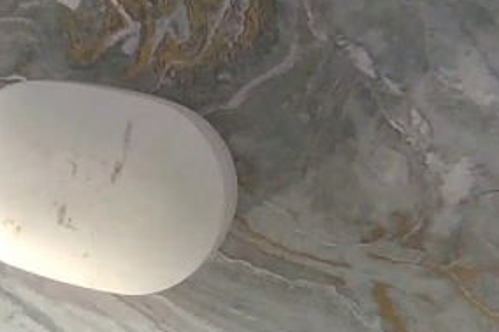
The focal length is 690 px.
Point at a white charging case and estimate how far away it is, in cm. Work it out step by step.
Position in the image: (95, 187)
Edges: (72, 283), (113, 89)
Size in pixels = sqrt((113 - 72)^2 + (283 - 89)^2) = 198 px
Actual size ≈ 4.3 cm
Distance from the camera = focal length * actual size / size in pixels = 690 * 4.3 / 198 = 15.0 cm
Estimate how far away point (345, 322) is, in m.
0.148
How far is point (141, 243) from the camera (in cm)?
14.1
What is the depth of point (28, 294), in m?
0.169
